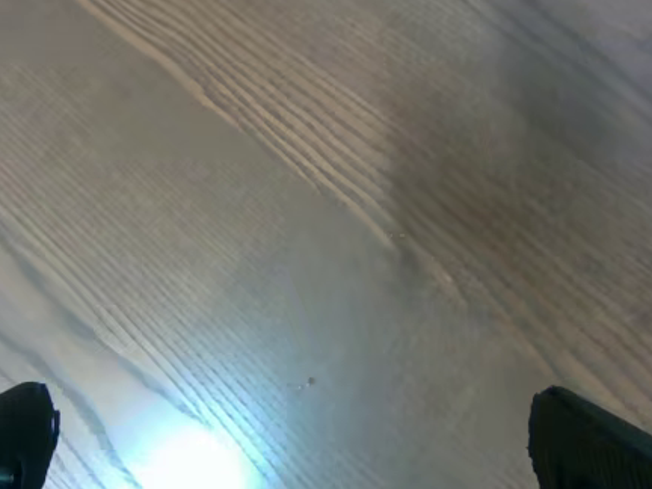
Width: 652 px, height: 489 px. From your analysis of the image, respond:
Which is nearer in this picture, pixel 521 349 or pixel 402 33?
pixel 521 349

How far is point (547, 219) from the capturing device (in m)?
0.37

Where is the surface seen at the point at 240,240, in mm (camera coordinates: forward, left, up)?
(370, 66, 3)

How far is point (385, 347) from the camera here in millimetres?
354

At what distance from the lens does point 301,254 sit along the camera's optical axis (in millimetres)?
368

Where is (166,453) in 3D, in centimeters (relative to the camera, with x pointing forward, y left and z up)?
(34.3, 11.4, -15.0)

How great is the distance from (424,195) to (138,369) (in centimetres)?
25.0

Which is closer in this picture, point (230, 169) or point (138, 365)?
point (138, 365)

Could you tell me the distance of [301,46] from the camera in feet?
1.31

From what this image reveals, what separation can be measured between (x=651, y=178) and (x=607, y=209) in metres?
0.04

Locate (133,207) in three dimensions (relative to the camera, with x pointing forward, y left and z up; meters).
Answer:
(0.376, 0.152, 0.029)

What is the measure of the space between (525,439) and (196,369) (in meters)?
0.23

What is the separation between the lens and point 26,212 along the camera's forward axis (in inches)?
14.84

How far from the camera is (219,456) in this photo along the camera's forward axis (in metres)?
0.34

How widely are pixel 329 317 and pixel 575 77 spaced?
265mm

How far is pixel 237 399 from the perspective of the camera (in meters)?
0.35

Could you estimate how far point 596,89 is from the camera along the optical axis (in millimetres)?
387

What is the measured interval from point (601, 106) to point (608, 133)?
22mm

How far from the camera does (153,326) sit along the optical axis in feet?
1.18

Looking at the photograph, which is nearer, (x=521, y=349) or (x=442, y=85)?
(x=521, y=349)

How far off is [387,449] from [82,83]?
0.38m
